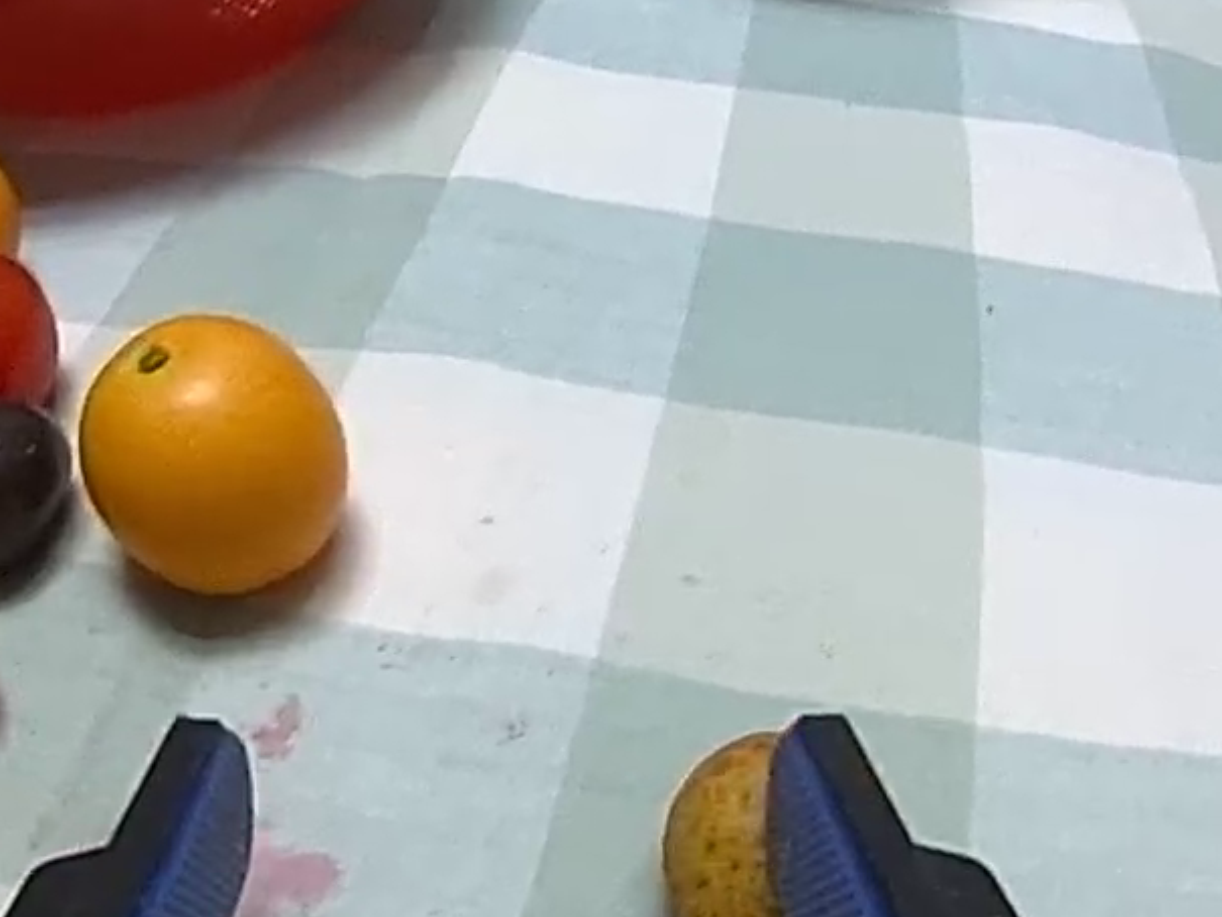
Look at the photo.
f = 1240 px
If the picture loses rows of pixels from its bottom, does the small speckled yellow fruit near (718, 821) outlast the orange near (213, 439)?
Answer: No.
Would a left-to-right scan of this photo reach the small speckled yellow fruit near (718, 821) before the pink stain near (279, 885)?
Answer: No.
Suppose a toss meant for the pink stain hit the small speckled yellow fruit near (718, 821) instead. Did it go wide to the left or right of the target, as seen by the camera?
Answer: Right.
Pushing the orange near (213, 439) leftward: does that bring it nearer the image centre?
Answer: No.
